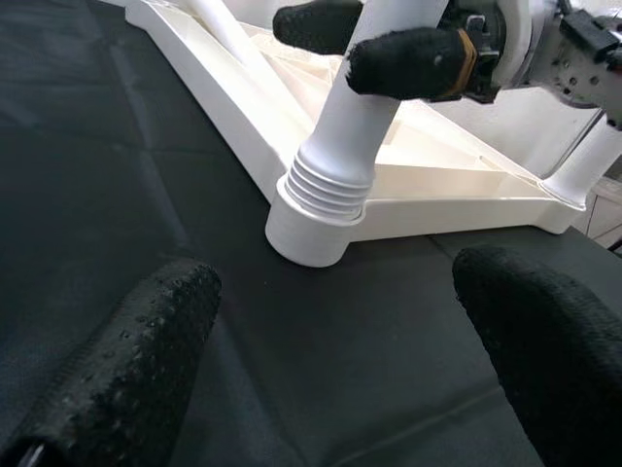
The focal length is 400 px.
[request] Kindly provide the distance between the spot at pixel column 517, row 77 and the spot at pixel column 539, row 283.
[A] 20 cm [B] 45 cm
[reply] A
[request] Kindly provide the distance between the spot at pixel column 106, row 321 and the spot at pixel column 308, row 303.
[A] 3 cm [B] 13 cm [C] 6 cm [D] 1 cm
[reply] B
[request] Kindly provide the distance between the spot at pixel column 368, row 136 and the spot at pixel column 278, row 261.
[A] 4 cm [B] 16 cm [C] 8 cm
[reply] C
